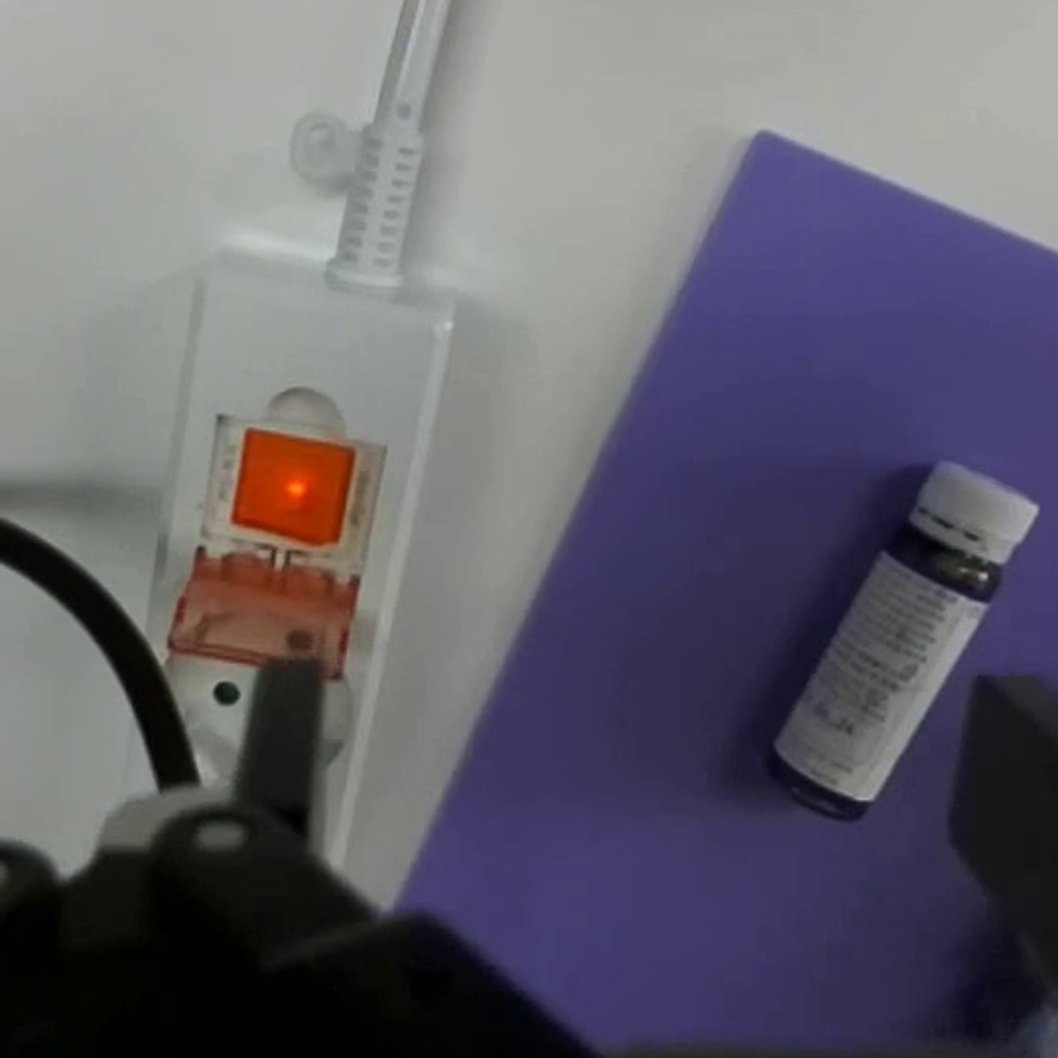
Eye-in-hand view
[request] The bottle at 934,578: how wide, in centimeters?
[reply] 2.4 cm.
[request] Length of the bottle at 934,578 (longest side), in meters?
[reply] 0.080 m.
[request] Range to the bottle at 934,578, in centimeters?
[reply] 29.8 cm.
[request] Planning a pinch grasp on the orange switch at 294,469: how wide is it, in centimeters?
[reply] 2.2 cm.
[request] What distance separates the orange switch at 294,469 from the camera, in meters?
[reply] 0.278 m.
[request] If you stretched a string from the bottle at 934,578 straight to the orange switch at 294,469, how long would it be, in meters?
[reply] 0.134 m.
